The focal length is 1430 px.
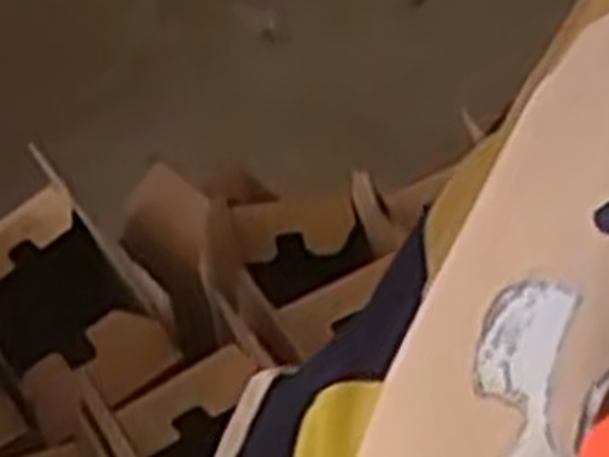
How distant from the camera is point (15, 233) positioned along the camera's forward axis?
1.145 m

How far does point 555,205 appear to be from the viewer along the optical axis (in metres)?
0.282

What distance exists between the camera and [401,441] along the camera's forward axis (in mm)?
310

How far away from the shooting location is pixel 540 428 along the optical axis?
0.940ft

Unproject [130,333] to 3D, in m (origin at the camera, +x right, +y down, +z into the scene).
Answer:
(-0.130, 0.079, 1.064)

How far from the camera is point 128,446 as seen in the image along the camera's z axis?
0.908m

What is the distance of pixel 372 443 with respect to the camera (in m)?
0.316

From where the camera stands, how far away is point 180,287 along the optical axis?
4.702 feet

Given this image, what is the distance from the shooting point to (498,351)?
11.43 inches

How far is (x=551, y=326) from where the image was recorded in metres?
0.282

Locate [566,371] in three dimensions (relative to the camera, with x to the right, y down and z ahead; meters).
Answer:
(0.050, 0.028, 0.281)
